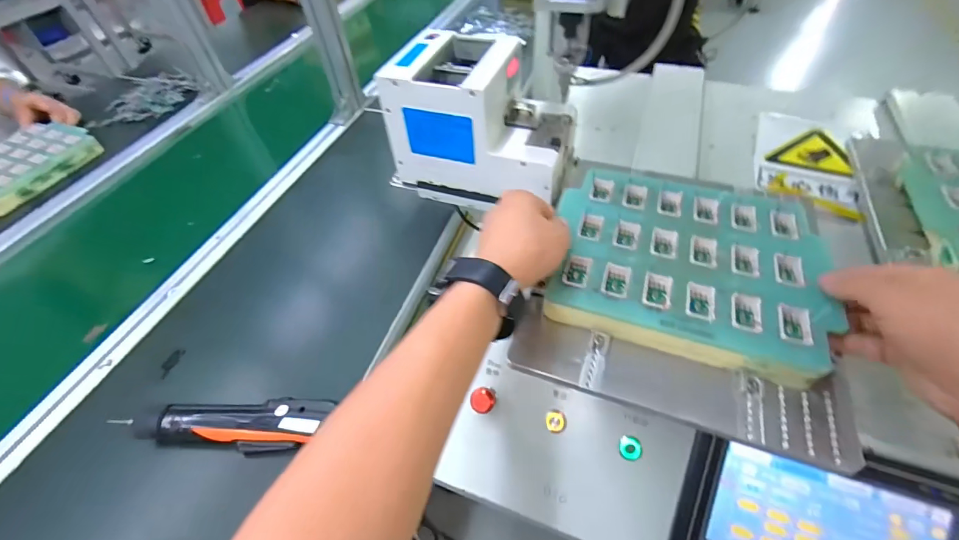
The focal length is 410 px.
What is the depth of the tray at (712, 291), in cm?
35.7
